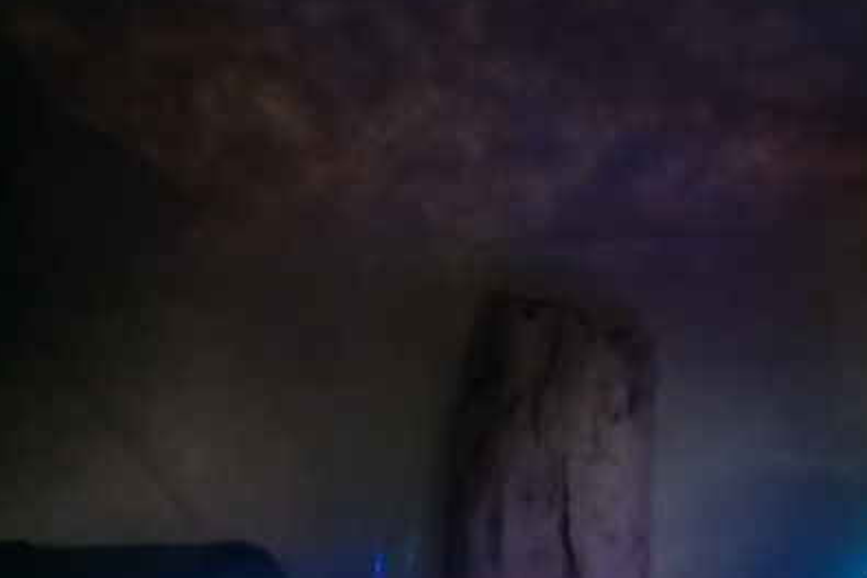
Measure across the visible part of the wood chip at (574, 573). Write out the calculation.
Physical size ≈ 2.1 cm
Edges: (448, 570), (648, 575)
Size in the image = sqrt((648 - 448)^2 + (575 - 570)^2) = 200 px
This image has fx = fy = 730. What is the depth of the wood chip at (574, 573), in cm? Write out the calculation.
Depth = focal length * physical size / size in the image = 730 * 2.1 / 200 = 7.7 cm
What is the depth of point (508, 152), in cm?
8.5
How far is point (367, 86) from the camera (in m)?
0.078
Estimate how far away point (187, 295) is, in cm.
9.2
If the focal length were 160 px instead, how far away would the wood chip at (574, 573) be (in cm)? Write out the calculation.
Depth = focal length * physical size / size in the image = 160 * 2.1 / 200 = 1.7 cm
